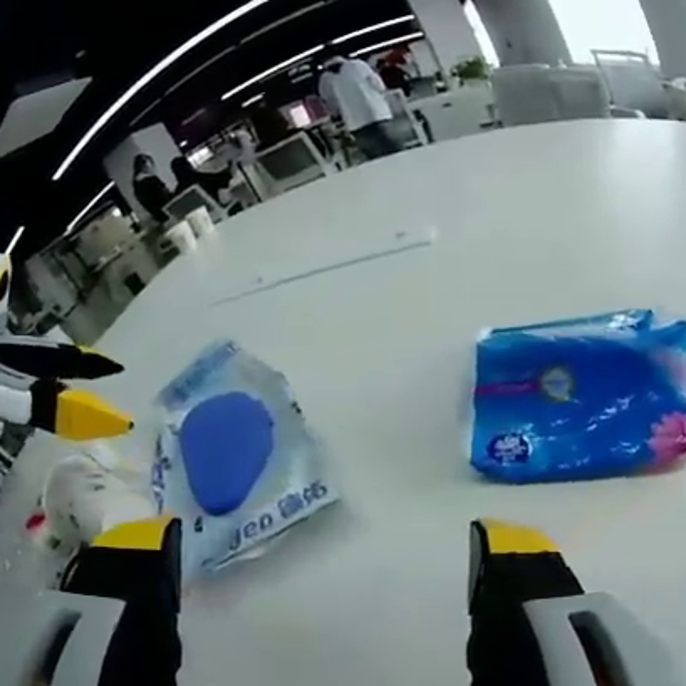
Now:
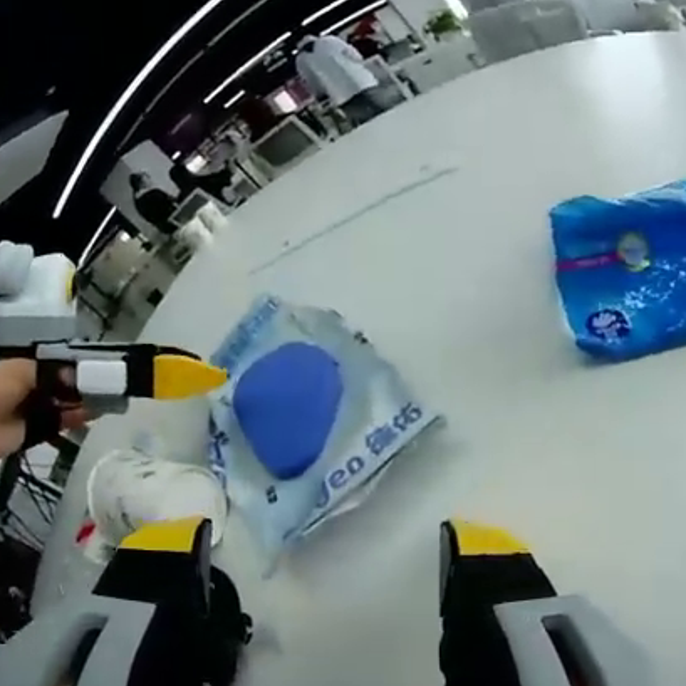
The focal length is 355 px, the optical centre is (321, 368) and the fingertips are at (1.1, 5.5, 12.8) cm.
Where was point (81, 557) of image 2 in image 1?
[31, 543]
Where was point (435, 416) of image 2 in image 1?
[334, 499]
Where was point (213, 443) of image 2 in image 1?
[157, 466]
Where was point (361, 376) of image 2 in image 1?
[288, 443]
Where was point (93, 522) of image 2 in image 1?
[43, 514]
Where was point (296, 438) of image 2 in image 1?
[225, 482]
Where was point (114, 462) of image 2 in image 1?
[71, 466]
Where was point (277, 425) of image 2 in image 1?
[212, 465]
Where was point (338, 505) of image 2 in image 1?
[245, 551]
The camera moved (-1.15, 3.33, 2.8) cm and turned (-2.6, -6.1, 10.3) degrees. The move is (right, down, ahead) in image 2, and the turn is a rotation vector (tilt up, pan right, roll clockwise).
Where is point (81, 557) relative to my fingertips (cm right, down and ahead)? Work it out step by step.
Same point in image 1: (31, 543)
Lens distortion: too large to triangulate
Depth ≈ 19.3 cm
Right of the camera ≈ -18.1 cm
Down from the camera ≈ 14.3 cm
From the fingertips = (right, down, depth) - fingertips = (-18.1, 14.3, 19.3) - (1.1, 5.5, 12.8) = (-19.2, 8.8, 6.5) cm
Would closing now pinch that exact spot? no
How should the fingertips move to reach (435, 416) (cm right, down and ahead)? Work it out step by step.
Same point in image 1: (334, 499)
Lens distortion: small
With the camera's turn undone = (334, 499) rotated by (2.6, 6.1, -10.3) degrees = (393, 475)
Parallax in y = 475 - 416 = 59 px
Pixels from centre = 475 - 368 = 107 px
Depth = (focal length × move down - pixels from centre × move ahead) / parallax = (355 × 3.33 - 107 × 2.8) / 59 = (1182.15 - 299.6) / 59 = 882.55 / 59 = 15.0 cm
Right of the camera ≈ 5.0 cm
Down from the camera ≈ 2.1 cm
From the fingertips = (right, down, depth) - fingertips = (5.0, 2.1, 15.0) - (1.1, 5.5, 12.8) = (3.9, -3.4, 2.2) cm
Would closing now pinch that exact spot? no
